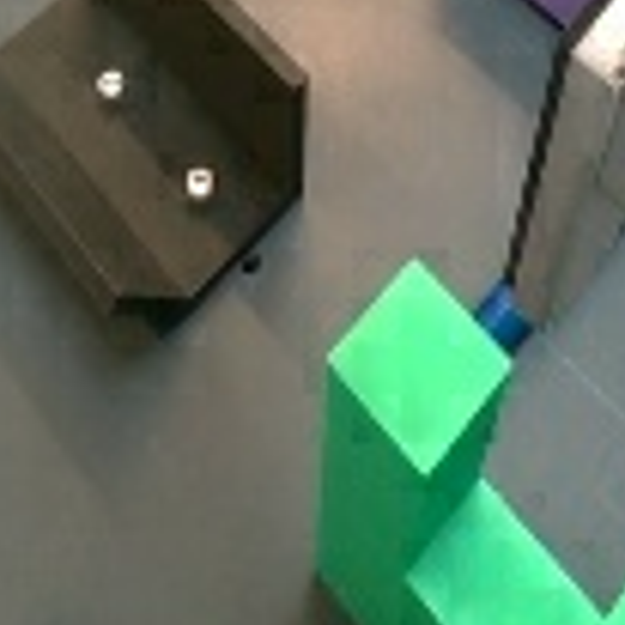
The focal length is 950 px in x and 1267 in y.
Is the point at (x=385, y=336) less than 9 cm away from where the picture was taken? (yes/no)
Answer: no
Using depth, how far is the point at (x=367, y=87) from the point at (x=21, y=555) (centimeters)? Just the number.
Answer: 18.5
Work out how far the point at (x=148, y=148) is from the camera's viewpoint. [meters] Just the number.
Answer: 0.352
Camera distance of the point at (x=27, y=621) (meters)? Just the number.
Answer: 0.288
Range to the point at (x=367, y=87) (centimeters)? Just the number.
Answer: 37.4
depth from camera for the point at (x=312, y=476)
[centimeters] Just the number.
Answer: 31.0
